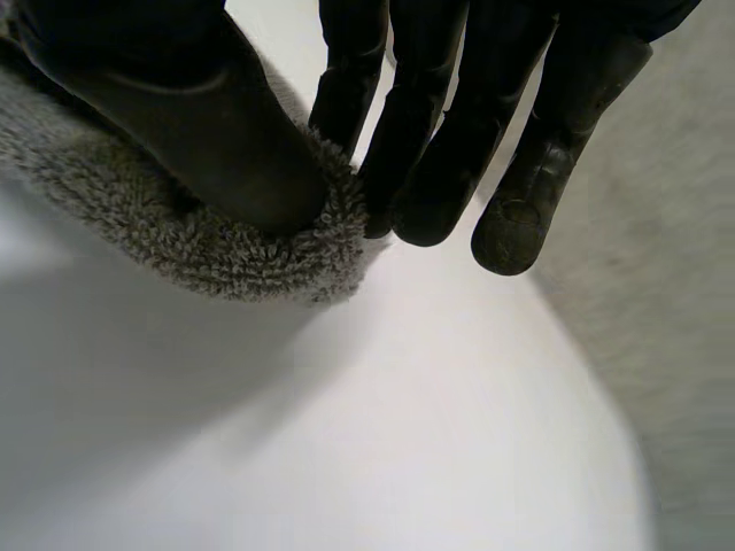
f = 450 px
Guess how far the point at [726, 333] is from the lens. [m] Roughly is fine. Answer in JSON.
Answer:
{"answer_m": 0.57}
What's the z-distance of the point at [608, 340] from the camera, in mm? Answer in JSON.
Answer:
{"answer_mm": 632}
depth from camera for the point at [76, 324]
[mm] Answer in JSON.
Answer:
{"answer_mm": 277}
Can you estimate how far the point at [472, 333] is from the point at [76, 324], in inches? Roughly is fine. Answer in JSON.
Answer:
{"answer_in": 15}
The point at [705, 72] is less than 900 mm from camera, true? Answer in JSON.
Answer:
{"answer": true}
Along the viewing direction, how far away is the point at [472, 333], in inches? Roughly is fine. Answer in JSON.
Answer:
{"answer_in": 20}
